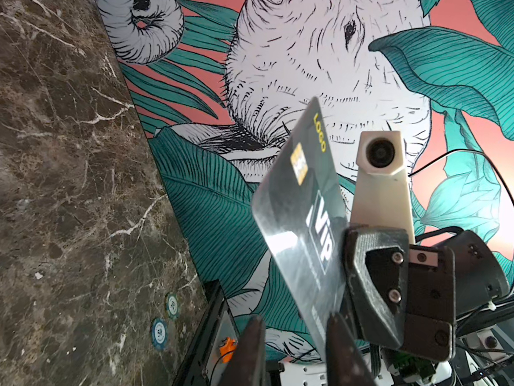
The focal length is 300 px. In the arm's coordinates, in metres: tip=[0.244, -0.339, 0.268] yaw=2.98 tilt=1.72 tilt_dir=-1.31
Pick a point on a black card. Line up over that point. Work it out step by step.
Black card: at (304, 220)
Where the gripper would land: left of the picture
Error right in the picture ~ -0.027 m, ignoring height (the point only appears right of the landing spot because of the viewpoint)
Error up in the picture ~ 0.006 m
Picture right, in the arm's axes = (cos(yaw), sin(yaw)) = (cos(2.98), sin(2.98)) = (-0.987, 0.161)
Picture up, in the arm's axes = (-sin(yaw), cos(yaw)) = (-0.161, -0.987)
Move = error right * picture right + error up * picture up = -0.027 * (-0.987, 0.161) + 0.006 * (-0.161, -0.987) = (0.026, -0.010) m
New position = tip + move = (0.244, -0.339) + (0.026, -0.010) = (0.270, -0.349) m
Length of the move = sqrt(0.026**2 + (-0.010)**2) = 0.028 m
Lined up before moving (within 0.02 m)? 0.028 >= 0.02, so no
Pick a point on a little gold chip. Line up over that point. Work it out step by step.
Little gold chip: at (298, 168)
Where the gripper would land: left of the picture
Error right in the picture ~ -0.044 m, ignoring height (the point only appears right of the landing spot because of the viewpoint)
Error up in the picture ~ 0.002 m
Picture right, in the arm's axes = (cos(yaw), sin(yaw)) = (cos(2.98), sin(2.98)) = (-0.987, 0.161)
Picture up, in the arm's axes = (-sin(yaw), cos(yaw)) = (-0.161, -0.987)
Move = error right * picture right + error up * picture up = -0.044 * (-0.987, 0.161) + 0.002 * (-0.161, -0.987) = (0.043, -0.009) m
New position = tip + move = (0.244, -0.339) + (0.043, -0.009) = (0.287, -0.348) m
Length of the move = sqrt(0.043**2 + (-0.009)**2) = 0.044 m
Lined up before moving (within 0.02 m)? 0.044 >= 0.02, so no
